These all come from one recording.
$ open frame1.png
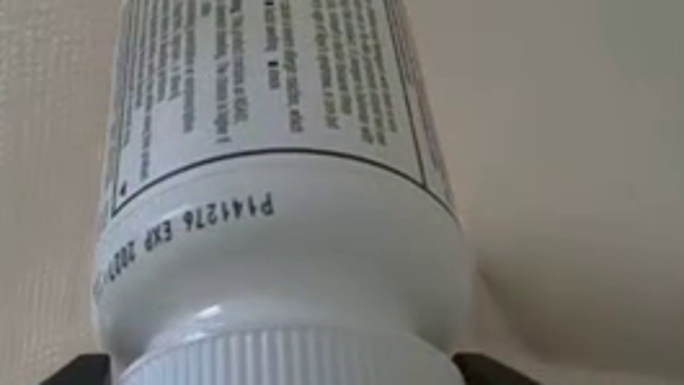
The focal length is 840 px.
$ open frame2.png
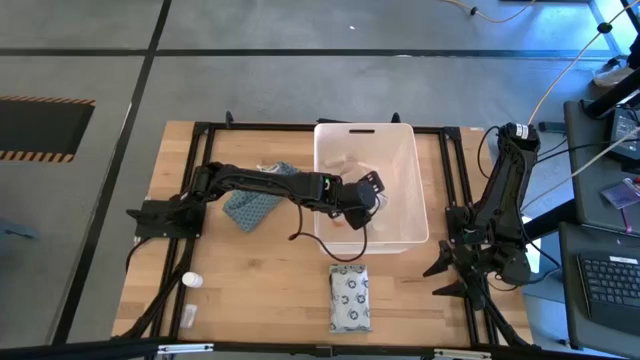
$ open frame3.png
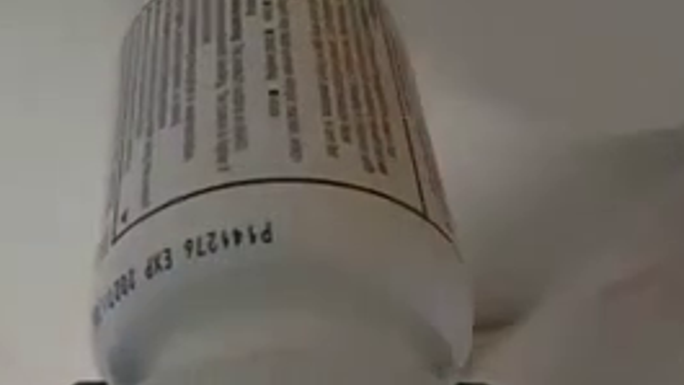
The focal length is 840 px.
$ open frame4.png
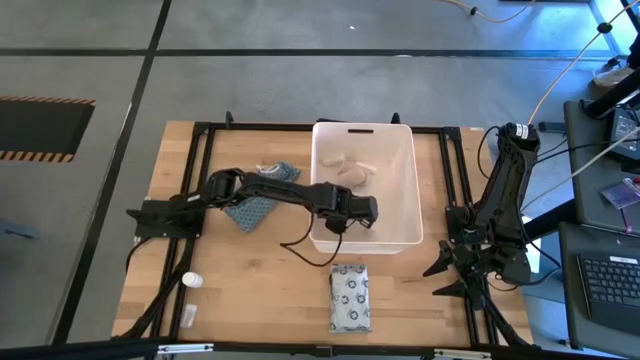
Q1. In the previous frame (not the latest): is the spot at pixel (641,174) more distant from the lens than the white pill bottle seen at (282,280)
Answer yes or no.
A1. Yes

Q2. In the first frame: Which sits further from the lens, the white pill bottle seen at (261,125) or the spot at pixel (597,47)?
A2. spot at pixel (597,47)

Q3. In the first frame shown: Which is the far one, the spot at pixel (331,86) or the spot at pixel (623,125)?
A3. spot at pixel (623,125)

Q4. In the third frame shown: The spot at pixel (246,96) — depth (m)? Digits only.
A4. 0.104

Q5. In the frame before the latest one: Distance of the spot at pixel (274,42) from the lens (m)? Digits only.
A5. 0.111

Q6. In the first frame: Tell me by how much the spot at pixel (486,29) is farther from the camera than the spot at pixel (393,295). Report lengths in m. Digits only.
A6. 0.174

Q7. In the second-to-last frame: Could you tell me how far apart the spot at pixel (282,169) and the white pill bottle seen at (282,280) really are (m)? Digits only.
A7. 0.013

